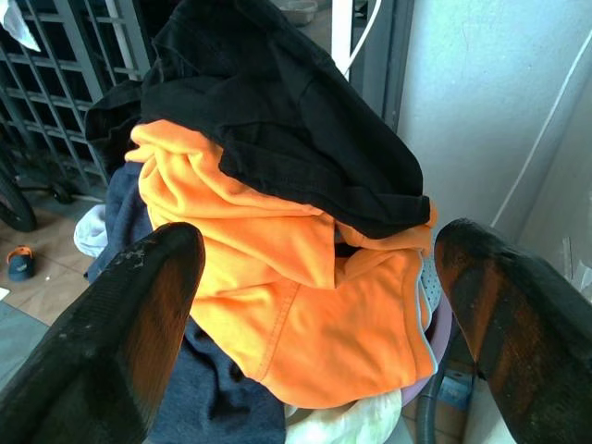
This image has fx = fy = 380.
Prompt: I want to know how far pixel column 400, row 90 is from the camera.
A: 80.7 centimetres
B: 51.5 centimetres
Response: A

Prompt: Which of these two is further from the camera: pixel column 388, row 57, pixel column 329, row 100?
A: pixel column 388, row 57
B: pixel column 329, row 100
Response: A

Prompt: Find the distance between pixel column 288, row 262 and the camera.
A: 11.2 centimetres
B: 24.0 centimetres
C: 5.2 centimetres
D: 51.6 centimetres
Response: B

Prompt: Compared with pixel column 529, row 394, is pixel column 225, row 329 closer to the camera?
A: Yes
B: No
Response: B

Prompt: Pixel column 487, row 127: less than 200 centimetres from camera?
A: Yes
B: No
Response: A

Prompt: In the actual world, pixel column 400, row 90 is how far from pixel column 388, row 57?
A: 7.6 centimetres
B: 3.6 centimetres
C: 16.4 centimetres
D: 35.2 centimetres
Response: A

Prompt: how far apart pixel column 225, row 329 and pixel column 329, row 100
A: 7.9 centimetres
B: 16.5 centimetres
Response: B

